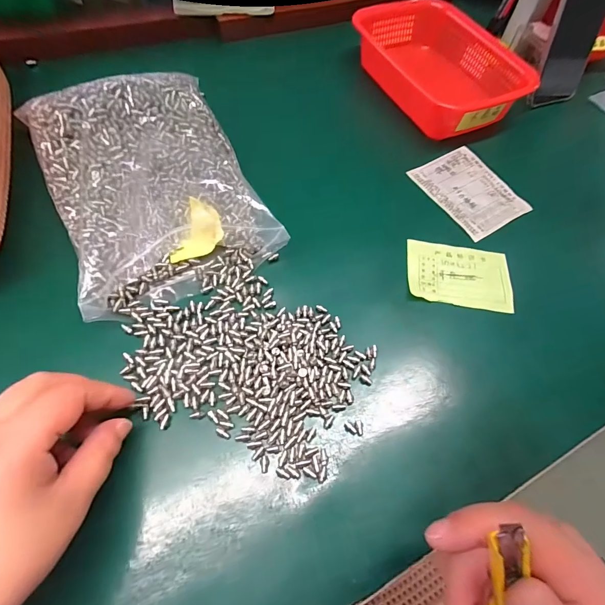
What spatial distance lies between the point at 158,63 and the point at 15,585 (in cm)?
56.7

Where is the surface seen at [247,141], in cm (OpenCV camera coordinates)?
(-8.2, -24.9, 55.1)

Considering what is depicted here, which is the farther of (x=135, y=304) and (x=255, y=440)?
(x=135, y=304)

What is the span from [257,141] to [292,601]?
544 millimetres

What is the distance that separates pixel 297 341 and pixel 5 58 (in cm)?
47.0

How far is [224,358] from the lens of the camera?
0.273 meters

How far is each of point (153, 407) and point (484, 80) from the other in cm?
53.0

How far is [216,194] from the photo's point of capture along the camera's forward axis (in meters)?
0.343

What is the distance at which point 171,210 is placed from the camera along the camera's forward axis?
334 millimetres

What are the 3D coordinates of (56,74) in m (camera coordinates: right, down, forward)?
(-0.298, -0.281, 0.461)

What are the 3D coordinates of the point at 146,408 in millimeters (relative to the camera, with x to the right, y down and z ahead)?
(-105, 72, 257)

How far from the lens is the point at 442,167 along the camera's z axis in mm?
379

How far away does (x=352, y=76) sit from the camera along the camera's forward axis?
48.2cm

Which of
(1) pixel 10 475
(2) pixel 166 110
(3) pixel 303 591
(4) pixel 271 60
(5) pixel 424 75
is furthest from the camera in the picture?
(4) pixel 271 60

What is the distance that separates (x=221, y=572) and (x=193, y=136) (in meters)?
0.346

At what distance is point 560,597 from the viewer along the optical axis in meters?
0.152

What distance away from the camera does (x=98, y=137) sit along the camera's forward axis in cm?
33.5

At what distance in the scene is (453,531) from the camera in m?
0.161

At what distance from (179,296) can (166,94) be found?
0.657 feet

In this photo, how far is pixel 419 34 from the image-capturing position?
1.580ft

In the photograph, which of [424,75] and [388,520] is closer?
[388,520]

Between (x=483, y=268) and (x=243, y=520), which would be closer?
(x=243, y=520)

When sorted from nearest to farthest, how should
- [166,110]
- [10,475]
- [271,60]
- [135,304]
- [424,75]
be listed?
[10,475] → [135,304] → [166,110] → [424,75] → [271,60]
